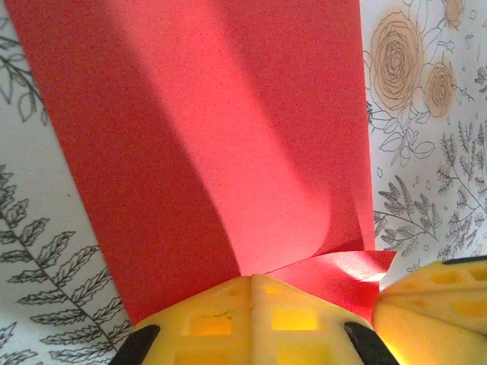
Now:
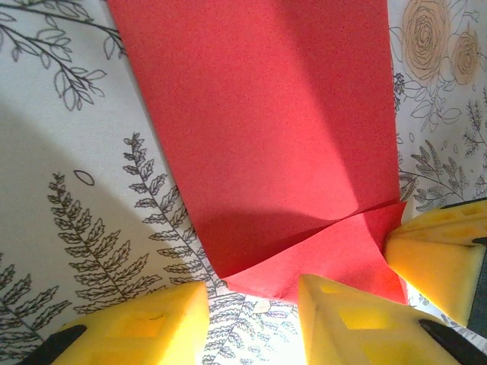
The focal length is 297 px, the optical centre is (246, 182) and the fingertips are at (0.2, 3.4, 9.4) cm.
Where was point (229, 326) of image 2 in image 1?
out of view
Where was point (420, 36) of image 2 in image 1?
[391, 63]
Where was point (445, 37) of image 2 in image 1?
[418, 66]
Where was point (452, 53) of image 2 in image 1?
[426, 83]
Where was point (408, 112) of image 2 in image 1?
[376, 145]
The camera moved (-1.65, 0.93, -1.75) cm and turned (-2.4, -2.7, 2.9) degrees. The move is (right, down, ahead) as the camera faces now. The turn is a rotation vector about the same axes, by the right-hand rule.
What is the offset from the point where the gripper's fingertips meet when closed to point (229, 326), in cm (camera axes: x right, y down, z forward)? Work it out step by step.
Same point in image 1: out of view, so can't triangulate
Estimated depth: about 10.2 cm
Right of the camera = (x - centre x) * depth / focal length = (229 - 246) * 10.2 / 297 = -0.6 cm
Down from the camera = (y - centre y) * depth / focal length = (326 - 182) * 10.2 / 297 = 4.9 cm
Offset = (right, down, depth) - fingertips = (-0.6, 4.9, 10.2) - (0.2, 3.4, 9.4) = (-0.8, 1.5, 0.8) cm
If I closed now, would that point be between the fingertips? maybe
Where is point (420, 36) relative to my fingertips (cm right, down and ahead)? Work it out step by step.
Same point in image 1: (391, 63)
Lens distortion: small
Corrected for the turn = (391, 63) rotated by (2.4, 2.7, -2.9) degrees = (405, 37)
Parallax in x = 405 - 420 = -15 px
Pixels from centre = 405 - 246 = 159 px
Depth = (focal length * move right - pixels from centre * move ahead) / parallax = (297 * (-1.65) - 159 * (-1.75)) / (-15) = (-490.05 - (-278.25)) / (-15) = -211.8 / (-15) = 14.1 cm
Right of the camera: about 8.4 cm
Down from the camera: about -7.0 cm
Offset = (right, down, depth) - fingertips = (8.4, -7.0, 14.1) - (0.2, 3.4, 9.4) = (8.2, -10.4, 4.7) cm
If I closed now, would that point be between the fingertips? no
